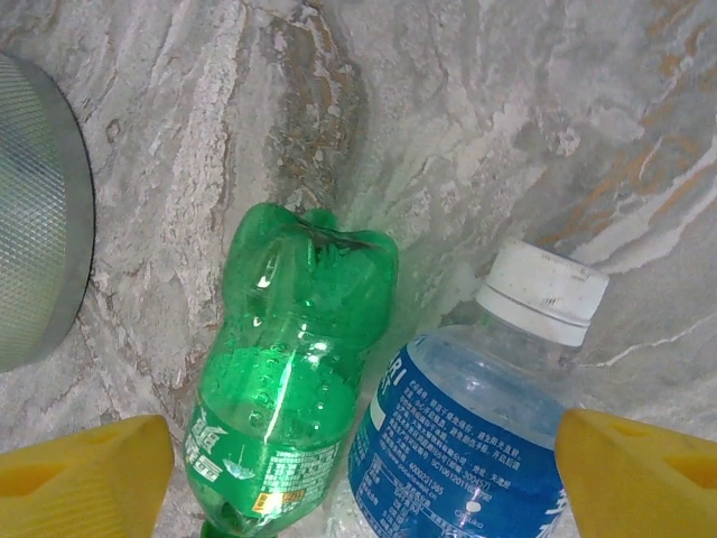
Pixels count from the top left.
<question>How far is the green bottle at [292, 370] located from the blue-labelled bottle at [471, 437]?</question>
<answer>around 6cm</answer>
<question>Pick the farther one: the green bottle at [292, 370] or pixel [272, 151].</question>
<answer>pixel [272, 151]</answer>
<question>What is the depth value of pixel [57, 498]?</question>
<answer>around 6cm</answer>
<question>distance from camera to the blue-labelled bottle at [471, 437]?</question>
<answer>around 10cm</answer>
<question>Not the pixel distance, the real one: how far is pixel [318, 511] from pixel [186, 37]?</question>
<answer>around 24cm</answer>
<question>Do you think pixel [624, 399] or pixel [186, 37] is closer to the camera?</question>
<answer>pixel [624, 399]</answer>
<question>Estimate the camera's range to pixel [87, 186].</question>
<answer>around 25cm</answer>
